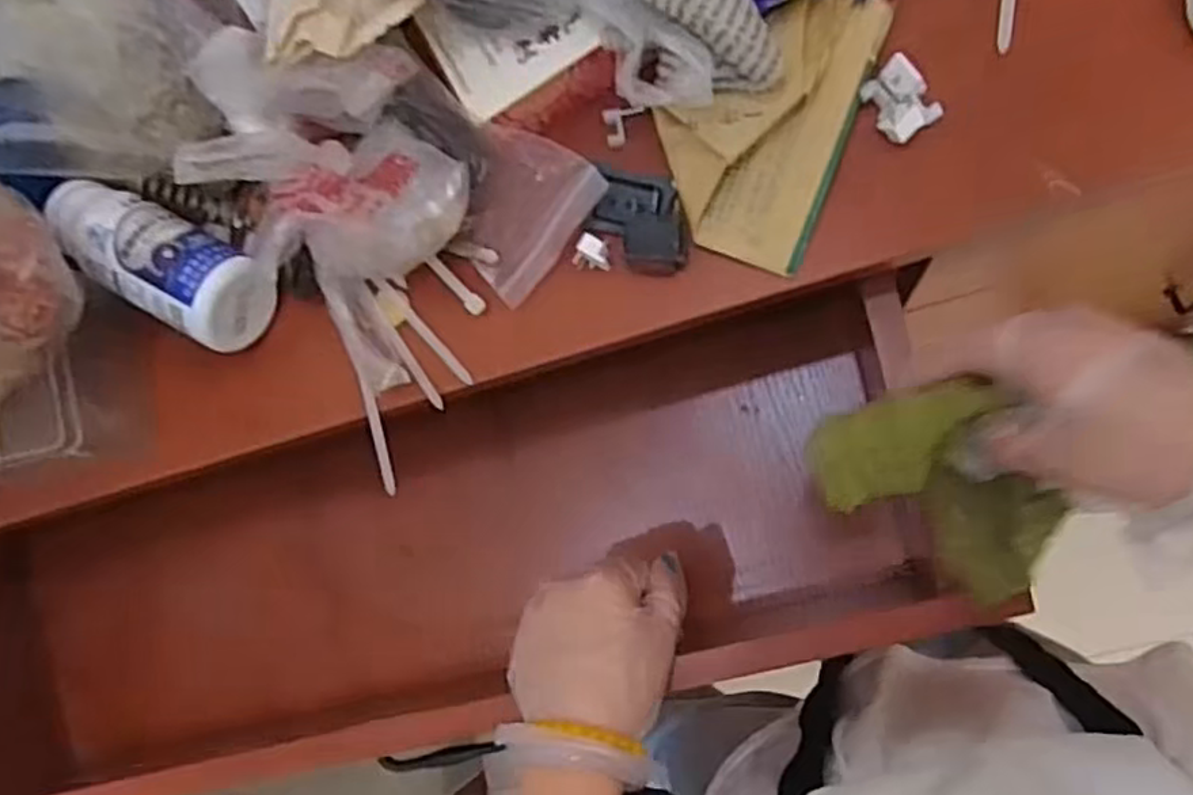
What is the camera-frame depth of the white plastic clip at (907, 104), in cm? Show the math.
Edge pixels: (887, 60), (933, 126)
Physical size across the view ≈ 3.8 cm
Size in the image = √((933 - 887)² + (126 - 60)²) = 80 px
Focal length ≈ 850 px
Depth = focal length · physical size / size in the image = 850 · 3.8 / 80 = 40.4 cm
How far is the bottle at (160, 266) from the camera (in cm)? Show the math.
Edge pixels: (46, 199), (273, 323)
Physical size across the view ≈ 13.1 cm
Size in the image = √((273 - 46)² + (323 - 199)²) = 259 px
Depth = focal length · physical size / size in the image = 850 · 13.1 / 259 = 43.0 cm
